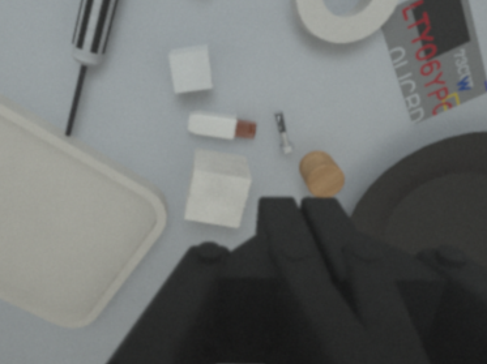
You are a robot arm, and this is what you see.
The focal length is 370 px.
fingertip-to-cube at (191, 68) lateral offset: left 1.1 inches
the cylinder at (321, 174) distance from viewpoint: 10.1 inches
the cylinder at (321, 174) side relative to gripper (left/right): right
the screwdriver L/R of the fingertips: left
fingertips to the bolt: 7.3 inches
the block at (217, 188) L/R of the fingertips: left
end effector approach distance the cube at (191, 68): 6.3 inches
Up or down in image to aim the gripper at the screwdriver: up
